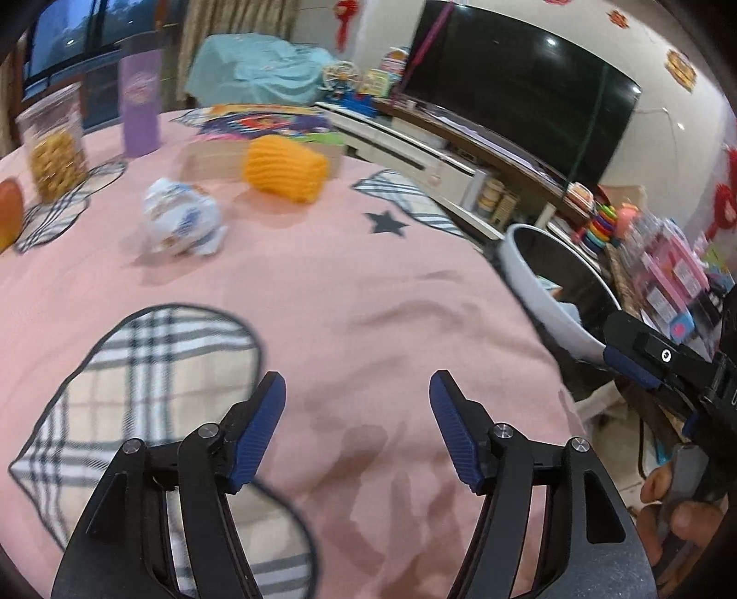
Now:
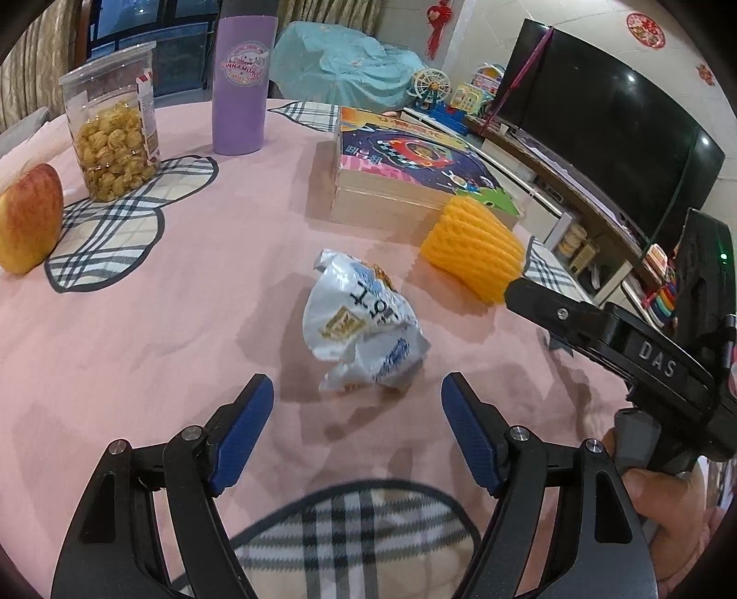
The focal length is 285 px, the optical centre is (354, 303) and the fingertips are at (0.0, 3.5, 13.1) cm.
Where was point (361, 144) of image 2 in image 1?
[217, 125]
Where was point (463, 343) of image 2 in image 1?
[269, 229]
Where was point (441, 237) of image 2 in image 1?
[250, 163]
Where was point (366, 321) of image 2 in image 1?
[170, 203]
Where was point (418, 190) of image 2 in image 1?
[248, 143]
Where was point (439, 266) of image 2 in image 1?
[261, 187]
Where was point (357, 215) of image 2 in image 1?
[208, 173]
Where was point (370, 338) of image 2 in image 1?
[170, 210]
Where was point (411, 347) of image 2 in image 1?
[199, 215]
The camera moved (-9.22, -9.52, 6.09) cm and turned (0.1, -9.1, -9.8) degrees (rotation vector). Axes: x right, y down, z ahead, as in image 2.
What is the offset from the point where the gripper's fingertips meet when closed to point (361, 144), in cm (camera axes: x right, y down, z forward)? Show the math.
Match in image 1: (217, 125)
Lens distortion: too large to triangulate
Depth by eye ≈ 22.6 cm
Right of the camera ≈ 0.6 cm
Down from the camera ≈ -14.2 cm
From the fingertips = (right, down, depth) - fingertips = (0.6, -14.2, 22.6) - (0.0, 3.5, 13.1) = (0.6, -17.7, 9.5) cm
Would the fingertips close on that exact spot? no
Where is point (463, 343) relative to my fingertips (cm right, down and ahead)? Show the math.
Match in image 1: (269, 229)
Lens distortion: too large to triangulate
Depth by eye ≈ 17.2 cm
Right of the camera ≈ 6.9 cm
Down from the camera ≈ 2.6 cm
From the fingertips = (right, down, depth) - fingertips = (6.9, 2.6, 17.2) - (0.0, 3.5, 13.1) = (6.9, -0.9, 4.1) cm
Would the fingertips close on that exact spot? no
